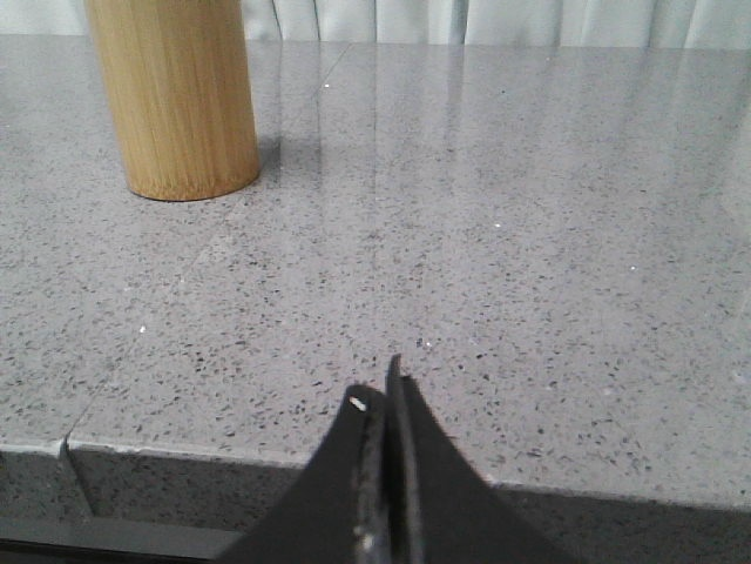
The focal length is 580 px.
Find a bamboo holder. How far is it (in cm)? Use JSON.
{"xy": [177, 95], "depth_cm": 30.5}
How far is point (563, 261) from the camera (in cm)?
27.9
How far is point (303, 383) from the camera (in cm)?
20.8
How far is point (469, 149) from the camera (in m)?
0.408
